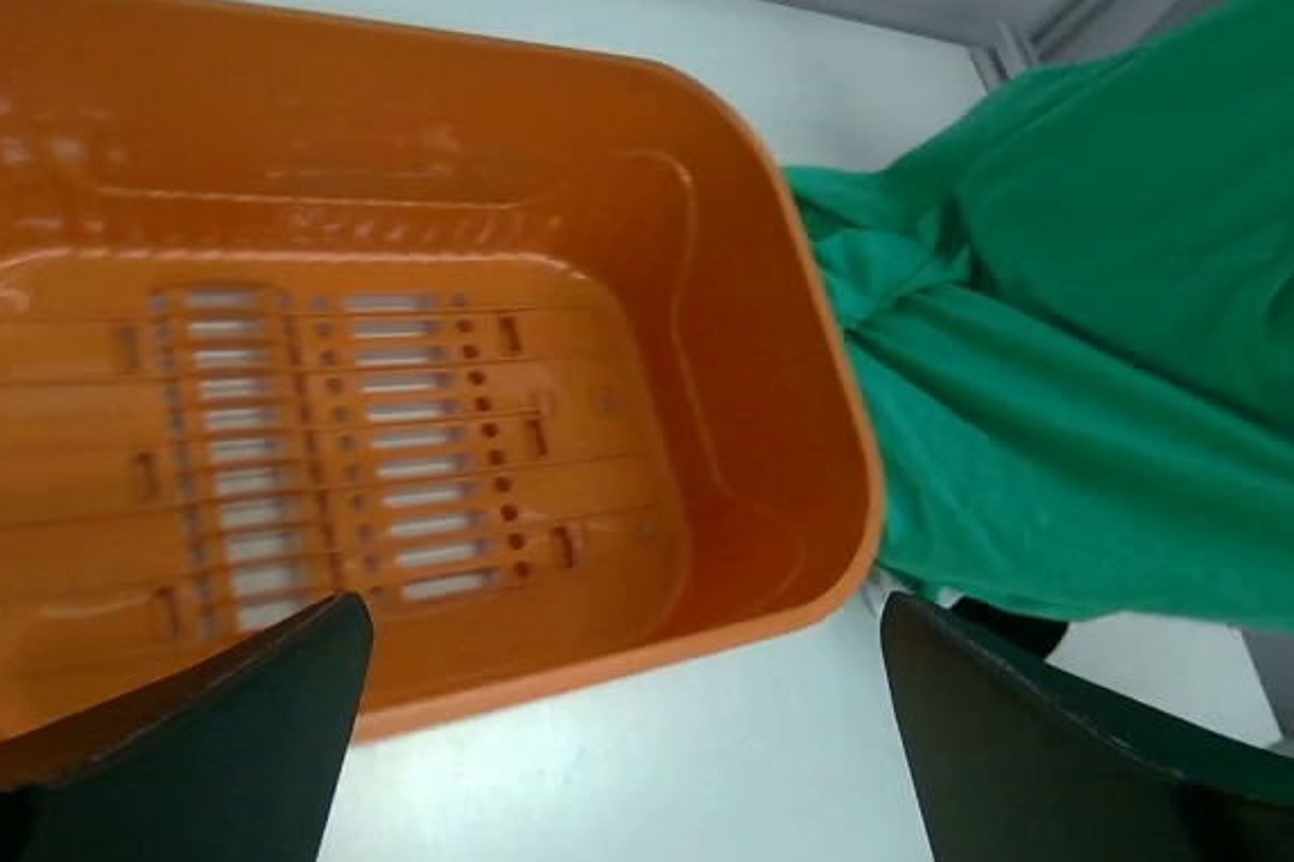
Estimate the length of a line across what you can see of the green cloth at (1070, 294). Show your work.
Actual size ≈ 35.2 cm
Endpoints: (1070, 66), (1070, 618)
Size in the image = 618 - 66 = 552 px
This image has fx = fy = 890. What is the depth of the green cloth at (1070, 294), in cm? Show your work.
Depth = focal length * actual size / size in the image = 890 * 35.2 / 552 = 56.8 cm
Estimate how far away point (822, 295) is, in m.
0.415
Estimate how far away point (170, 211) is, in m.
0.412
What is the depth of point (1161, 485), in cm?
50.8
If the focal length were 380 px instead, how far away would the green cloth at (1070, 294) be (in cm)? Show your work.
Depth = focal length * actual size / size in the image = 380 * 35.2 / 552 = 24.2 cm
